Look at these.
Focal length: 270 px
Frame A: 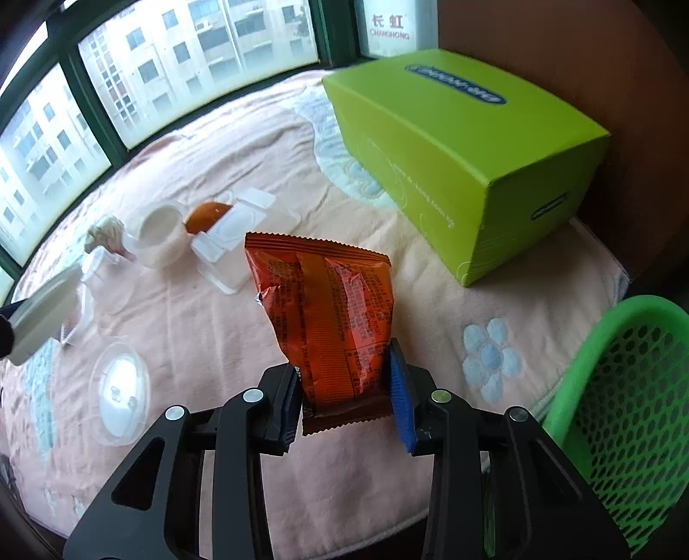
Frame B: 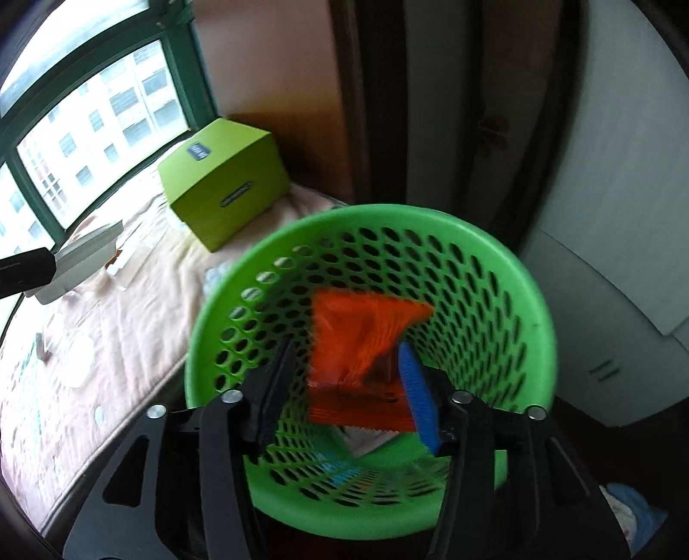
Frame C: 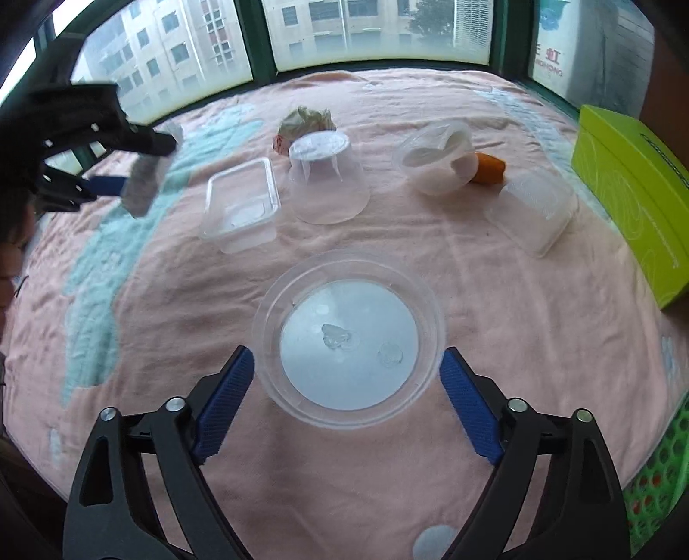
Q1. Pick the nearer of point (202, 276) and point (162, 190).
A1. Between point (162, 190) and point (202, 276), the nearer to the camera turns out to be point (202, 276).

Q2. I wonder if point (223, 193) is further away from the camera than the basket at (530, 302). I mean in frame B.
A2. Yes

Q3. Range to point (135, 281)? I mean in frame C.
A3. Point (135, 281) lies at roughly 18.1 cm from the camera.

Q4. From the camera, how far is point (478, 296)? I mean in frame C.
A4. The camera depth at point (478, 296) is 14.1 cm.

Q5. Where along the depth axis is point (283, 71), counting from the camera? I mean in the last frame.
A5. Point (283, 71) lies at roughly 46.6 cm from the camera.

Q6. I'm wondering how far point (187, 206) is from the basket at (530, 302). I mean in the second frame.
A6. A straight line from the basket at (530, 302) to point (187, 206) would be 32.6 cm long.

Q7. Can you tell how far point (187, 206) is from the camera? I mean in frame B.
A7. Point (187, 206) has a depth from the camera of 24.0 cm.

